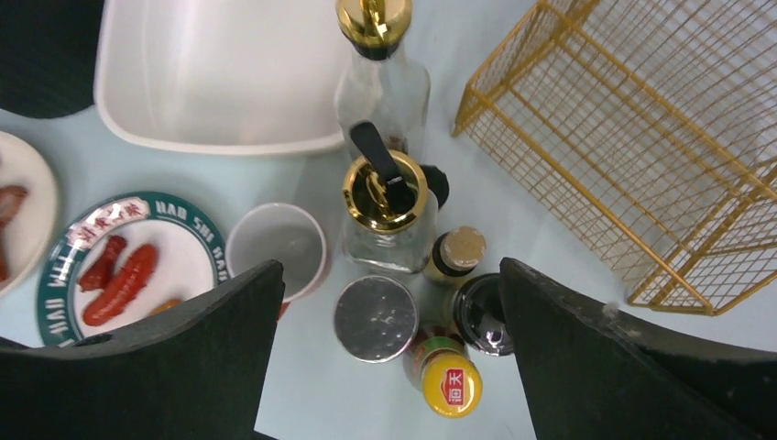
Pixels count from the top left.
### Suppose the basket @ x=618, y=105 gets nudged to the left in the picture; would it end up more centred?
yes

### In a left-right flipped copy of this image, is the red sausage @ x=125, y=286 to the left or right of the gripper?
right

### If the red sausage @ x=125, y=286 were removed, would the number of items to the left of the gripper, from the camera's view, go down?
yes

